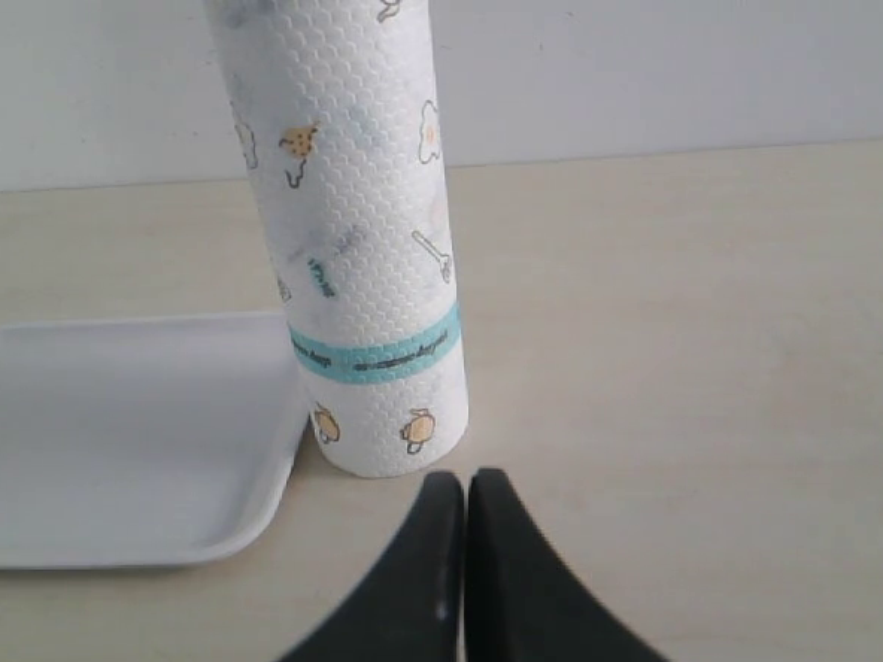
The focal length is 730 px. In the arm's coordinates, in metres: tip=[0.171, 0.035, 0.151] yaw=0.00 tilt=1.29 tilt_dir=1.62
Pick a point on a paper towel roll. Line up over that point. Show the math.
Paper towel roll: pixel (328, 78)
Where the gripper would land: below the picture
Offset right in the picture ≈ -0.047 m
Offset up in the picture ≈ 0.182 m
Picture right, in the arm's axes = (cos(yaw), sin(yaw)) = (cos(0.00), sin(0.00)) = (1.000, 0.000)
Picture up, in the arm's axes = (-sin(yaw), cos(yaw)) = (0.000, 1.000)
Move = offset right · picture right + offset up · picture up = -0.047 · (1.000, 0.000) + 0.182 · (0.000, 1.000) = (-0.047, 0.182) m
Goal = tip + move = (0.171, 0.035) + (-0.047, 0.182) = (0.124, 0.217) m
Distance to move = √((-0.047)² + 0.182²) = 0.188 m
Already lined up (within 0.02 m)? 0.188 ≥ 0.02, so no
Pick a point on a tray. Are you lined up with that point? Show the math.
Tray: pixel (149, 433)
Where the gripper would land: below the picture
Offset right in the picture ≈ -0.197 m
Offset up in the picture ≈ 0.215 m
Picture right, in the arm's axes = (cos(yaw), sin(yaw)) = (cos(0.00), sin(0.00)) = (1.000, 0.000)
Picture up, in the arm's axes = (-sin(yaw), cos(yaw)) = (0.000, 1.000)
Move = offset right · picture right + offset up · picture up = -0.197 · (1.000, 0.000) + 0.215 · (0.000, 1.000) = (-0.197, 0.215) m
Goal = tip + move = (0.171, 0.035) + (-0.197, 0.215) = (-0.026, 0.250) m
Distance to move = √((-0.197)² + 0.215²) = 0.292 m
Lined up (within 0.02 m)? 0.292 ≥ 0.02, so no
